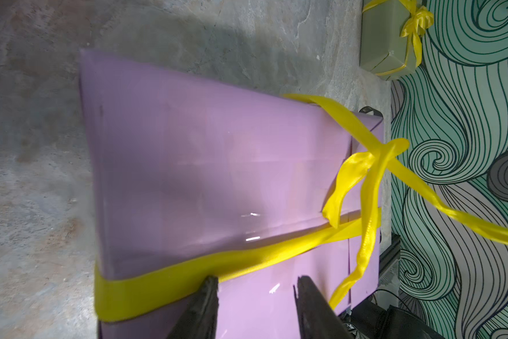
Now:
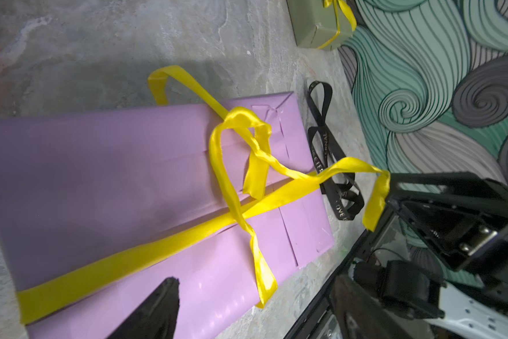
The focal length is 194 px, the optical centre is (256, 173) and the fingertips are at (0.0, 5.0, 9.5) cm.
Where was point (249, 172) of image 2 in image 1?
[336, 195]
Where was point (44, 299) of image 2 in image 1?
[136, 298]
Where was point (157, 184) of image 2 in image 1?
[258, 185]
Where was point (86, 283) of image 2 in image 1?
[177, 285]
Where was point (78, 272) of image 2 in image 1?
[174, 271]
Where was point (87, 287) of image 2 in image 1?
[178, 290]
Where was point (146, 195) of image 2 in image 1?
[246, 196]
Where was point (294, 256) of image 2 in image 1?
[349, 293]
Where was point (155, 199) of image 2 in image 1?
[254, 203]
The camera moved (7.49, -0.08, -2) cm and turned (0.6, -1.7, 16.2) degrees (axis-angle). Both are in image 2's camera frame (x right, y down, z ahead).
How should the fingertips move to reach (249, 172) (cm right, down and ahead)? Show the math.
Match in image 1: (336, 195)
Lens distortion: small
Corrected for the turn = (336, 195) rotated by (-0.6, 1.7, -16.2) degrees = (346, 173)
Parallax in x = 346 − 249 = 97 px
Pixels from centre = 346 − 256 = 90 px
Depth = (focal length × move right − pixels from centre × move ahead) ÷ parallax = (194 × 7.49 − 90 × (-2)) ÷ 97 = (1453.06 − (-180)) ÷ 97 = 1633.06 ÷ 97 = 16.8 cm
Right of the camera = (x − centre x) × depth ÷ focal length = (249 − 256) × 16.8 ÷ 194 = -0.6 cm
Down from the camera = (y − centre y) × depth ÷ focal length = (172 − 173) × 16.8 ÷ 194 = -0.1 cm
From the fingertips = (right, down, depth) − fingertips = (-0.6, -0.1, 16.8) − (0.0, 5.0, 9.5) = (-0.6, -5.1, 7.3) cm
Between the fingers? no
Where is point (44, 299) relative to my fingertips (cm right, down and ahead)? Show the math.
Match in image 1: (136, 298)
Lens distortion: small
Corrected for the turn = (136, 298) rotated by (-0.6, 1.7, -16.2) degrees = (182, 327)
Parallax in x = 182 − 44 = 138 px
Pixels from centre = 182 − 256 = -74 px
Depth = (focal length × move right − pixels from centre × move ahead) ÷ parallax = (194 × 7.49 − (-74) × (-2)) ÷ 138 = (1453.06 − 148) ÷ 138 = 1305.06 ÷ 138 = 9.5 cm
Right of the camera ≈ -10.5 cm
Down from the camera ≈ 5.8 cm
From the fingertips = (right, down, depth) − fingertips = (-10.5, 5.8, 9.5) − (0.0, 5.0, 9.5) = (-10.5, 0.8, 0.0) cm
Between the fingers? no
